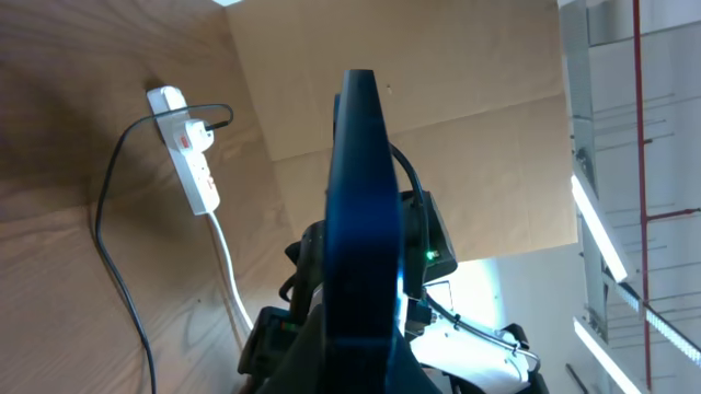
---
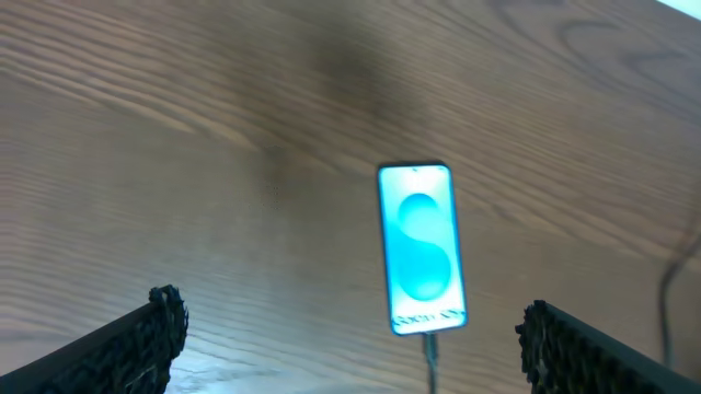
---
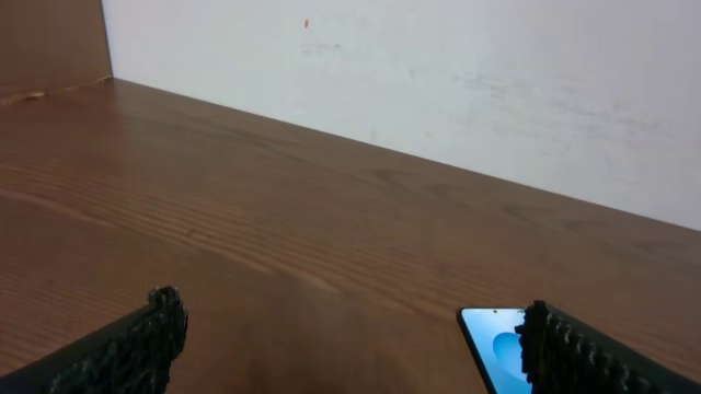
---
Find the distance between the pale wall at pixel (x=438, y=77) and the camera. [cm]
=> Looks like 54.8 cm.
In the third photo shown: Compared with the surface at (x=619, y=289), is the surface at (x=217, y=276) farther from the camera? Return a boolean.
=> False
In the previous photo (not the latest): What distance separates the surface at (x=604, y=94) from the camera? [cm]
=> The depth is 42.7 cm.
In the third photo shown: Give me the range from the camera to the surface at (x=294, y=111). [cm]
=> Maybe 61.8 cm.
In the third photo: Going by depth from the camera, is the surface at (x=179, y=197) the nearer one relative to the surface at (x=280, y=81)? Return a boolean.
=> True
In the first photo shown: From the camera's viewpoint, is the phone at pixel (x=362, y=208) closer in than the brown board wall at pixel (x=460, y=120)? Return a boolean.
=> True
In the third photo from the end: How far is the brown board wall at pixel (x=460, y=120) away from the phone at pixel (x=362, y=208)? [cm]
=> Around 90.1 cm.
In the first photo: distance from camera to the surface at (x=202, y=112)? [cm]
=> That's 67.8 cm.
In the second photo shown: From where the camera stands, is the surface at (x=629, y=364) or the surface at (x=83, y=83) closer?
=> It's the surface at (x=629, y=364).
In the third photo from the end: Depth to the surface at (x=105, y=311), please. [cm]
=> Somewhere near 38.4 cm.
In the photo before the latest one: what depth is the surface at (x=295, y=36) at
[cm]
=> Around 34.8 cm.
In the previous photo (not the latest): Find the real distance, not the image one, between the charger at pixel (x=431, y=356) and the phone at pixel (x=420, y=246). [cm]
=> 10.2 cm
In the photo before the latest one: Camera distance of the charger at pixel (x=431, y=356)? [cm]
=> I'd say 33.1 cm.
